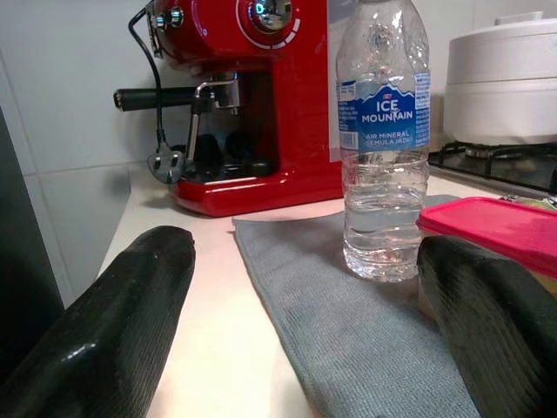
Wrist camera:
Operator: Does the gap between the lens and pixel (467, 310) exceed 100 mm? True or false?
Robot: False.
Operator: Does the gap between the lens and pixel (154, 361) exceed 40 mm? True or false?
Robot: True.
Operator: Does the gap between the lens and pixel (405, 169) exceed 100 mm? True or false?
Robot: True.
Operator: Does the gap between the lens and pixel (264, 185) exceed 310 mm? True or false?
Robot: True.
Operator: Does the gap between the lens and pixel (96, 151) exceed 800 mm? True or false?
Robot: False.
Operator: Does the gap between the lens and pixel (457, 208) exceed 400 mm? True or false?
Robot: False.
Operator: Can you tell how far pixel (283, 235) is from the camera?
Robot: About 344 mm.
